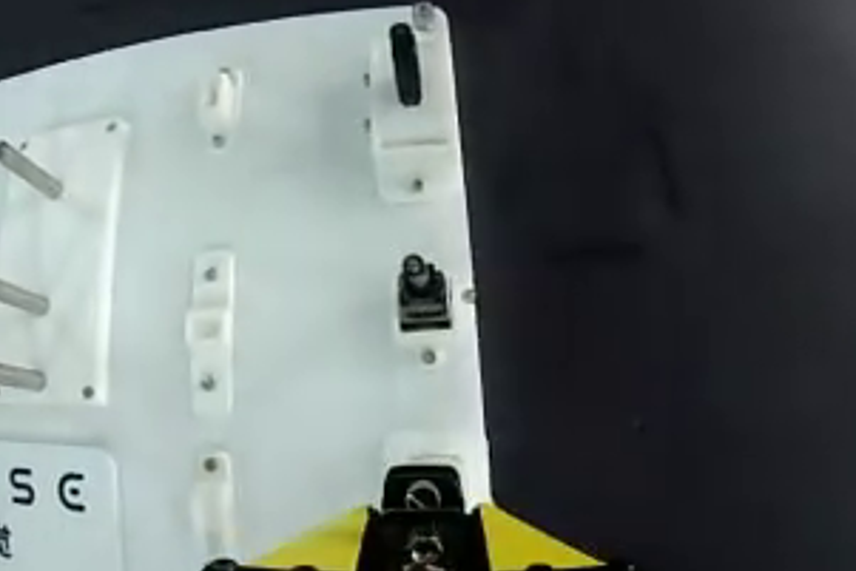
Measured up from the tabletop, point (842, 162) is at 0 mm.
